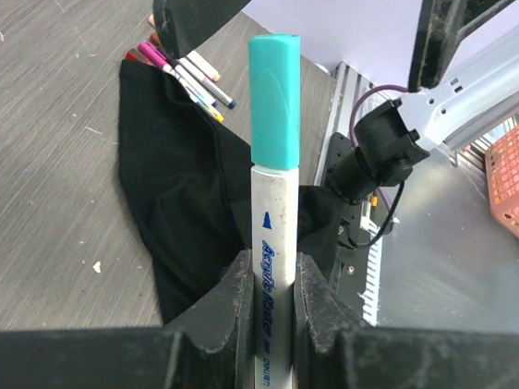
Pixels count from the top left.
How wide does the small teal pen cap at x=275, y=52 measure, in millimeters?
Just about 11 mm.
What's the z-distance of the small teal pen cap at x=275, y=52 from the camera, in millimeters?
Maybe 86 mm.
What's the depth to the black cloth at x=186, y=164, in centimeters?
Close to 44.5 cm.
